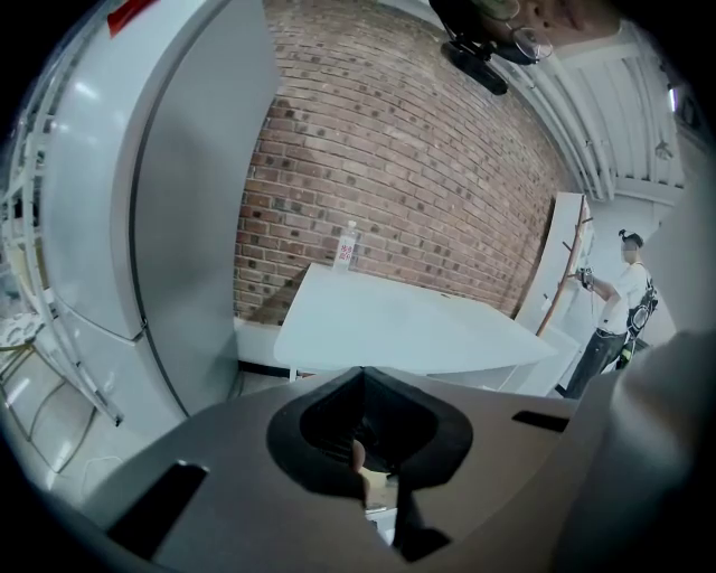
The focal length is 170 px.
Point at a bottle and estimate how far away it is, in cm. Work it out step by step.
Location: (341, 261)
Endpoints: (339, 270), (353, 221)
Span in pixels = √((353 − 339)² + (270 − 221)²) = 51 px
Actual span ≈ 20.7 cm
Distance from the camera = focal length × actual span / span in pixels = 170 × 20.7 / 51 = 69.0 cm
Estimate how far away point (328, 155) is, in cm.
60.0
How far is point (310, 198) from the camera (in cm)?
65.5
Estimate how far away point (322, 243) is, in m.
0.736
